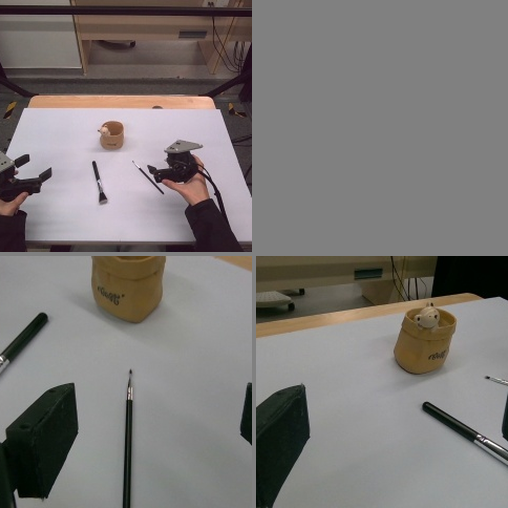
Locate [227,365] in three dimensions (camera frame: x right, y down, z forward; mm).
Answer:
(107, -17, 234)

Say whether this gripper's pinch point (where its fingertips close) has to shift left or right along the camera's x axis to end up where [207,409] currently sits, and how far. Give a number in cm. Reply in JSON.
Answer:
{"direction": "right", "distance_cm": 6.0}

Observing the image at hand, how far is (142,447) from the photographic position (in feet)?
0.631

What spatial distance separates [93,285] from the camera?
0.267m

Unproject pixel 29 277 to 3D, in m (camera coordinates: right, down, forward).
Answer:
(-0.136, -0.148, 0.329)

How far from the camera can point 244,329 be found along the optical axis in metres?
0.262

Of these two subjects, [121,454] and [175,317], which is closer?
[121,454]

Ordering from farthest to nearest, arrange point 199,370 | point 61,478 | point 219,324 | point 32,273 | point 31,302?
1. point 32,273
2. point 31,302
3. point 219,324
4. point 199,370
5. point 61,478

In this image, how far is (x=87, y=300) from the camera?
0.298m

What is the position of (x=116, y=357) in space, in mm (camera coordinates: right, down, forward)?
(-10, -27, 246)

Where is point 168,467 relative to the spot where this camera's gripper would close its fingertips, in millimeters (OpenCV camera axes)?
(19, 63, 71)

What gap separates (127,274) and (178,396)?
0.127 metres

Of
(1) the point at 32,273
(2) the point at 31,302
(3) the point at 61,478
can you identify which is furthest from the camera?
(1) the point at 32,273

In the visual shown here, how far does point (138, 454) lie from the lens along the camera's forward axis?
7.46 inches

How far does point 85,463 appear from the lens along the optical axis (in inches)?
7.39

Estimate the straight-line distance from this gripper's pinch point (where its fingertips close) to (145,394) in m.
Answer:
0.108

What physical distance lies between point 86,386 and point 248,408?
16.3 centimetres

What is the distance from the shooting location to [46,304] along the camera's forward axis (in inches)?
11.65

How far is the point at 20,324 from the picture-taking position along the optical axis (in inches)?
10.93

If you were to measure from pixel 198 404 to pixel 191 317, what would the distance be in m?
0.120

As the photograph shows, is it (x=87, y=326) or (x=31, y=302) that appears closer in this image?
(x=87, y=326)

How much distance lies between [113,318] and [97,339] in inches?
1.51

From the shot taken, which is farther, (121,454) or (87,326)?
(87,326)

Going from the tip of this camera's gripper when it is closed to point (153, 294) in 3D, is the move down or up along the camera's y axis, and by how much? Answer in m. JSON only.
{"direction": "up", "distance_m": 0.104}

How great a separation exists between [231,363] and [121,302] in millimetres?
135

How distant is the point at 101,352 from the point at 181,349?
87mm

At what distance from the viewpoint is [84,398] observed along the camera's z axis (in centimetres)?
22.0
